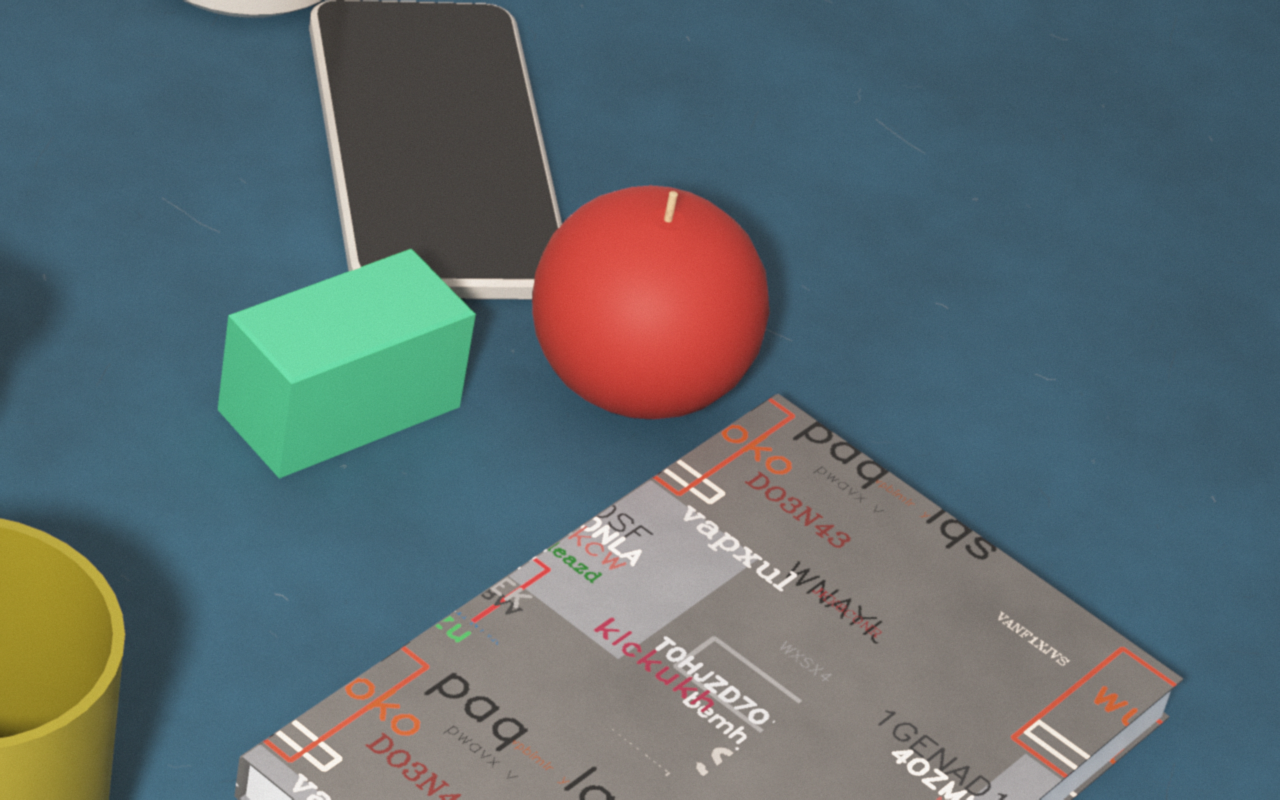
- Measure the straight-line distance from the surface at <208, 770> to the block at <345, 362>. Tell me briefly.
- Around 5.5 in.
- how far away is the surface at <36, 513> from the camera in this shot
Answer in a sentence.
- It's about 45.0 in away.
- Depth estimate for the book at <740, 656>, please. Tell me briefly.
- Close to 44.1 in.
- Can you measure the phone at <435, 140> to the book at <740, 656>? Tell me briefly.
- Roughly 9.9 in in a straight line.
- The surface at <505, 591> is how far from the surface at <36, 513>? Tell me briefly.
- Approximately 5.6 in.
